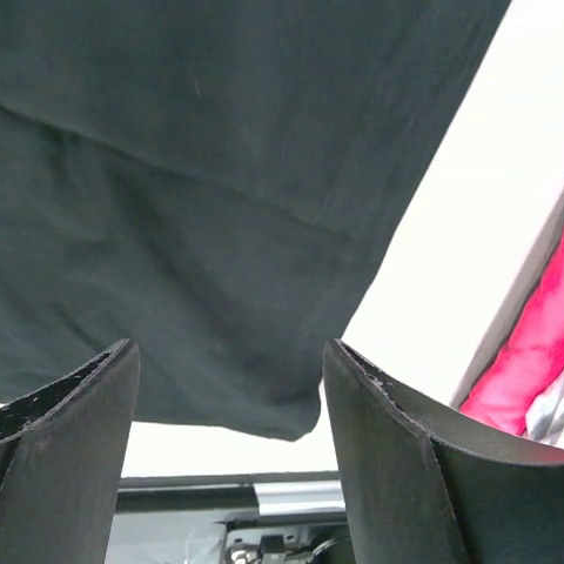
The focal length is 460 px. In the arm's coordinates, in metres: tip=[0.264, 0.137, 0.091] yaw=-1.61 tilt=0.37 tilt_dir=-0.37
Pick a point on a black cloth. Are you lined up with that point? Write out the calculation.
Black cloth: pixel (183, 179)
Spot straight below the gripper: (211, 245)
Gap right in the image ≈ -0.011 m
Gap up in the image ≈ 0.033 m
Image right, in the arm's axes = (cos(yaw), sin(yaw)) = (cos(-1.61), sin(-1.61)) = (-0.039, -0.999)
Image up, in the arm's axes = (-sin(yaw), cos(yaw)) = (0.999, -0.039)
Move = gap right × image right + gap up × image up = -0.011 × (-0.039, -0.999) + 0.033 × (0.999, -0.039) = (0.033, 0.010) m
New position = tip + move = (0.264, 0.137) + (0.033, 0.010) = (0.297, 0.147) m
Length of the move = √(0.033² + 0.010²) = 0.034 m
Lined up (within 0.02 m)? 0.034 ≥ 0.02, so no
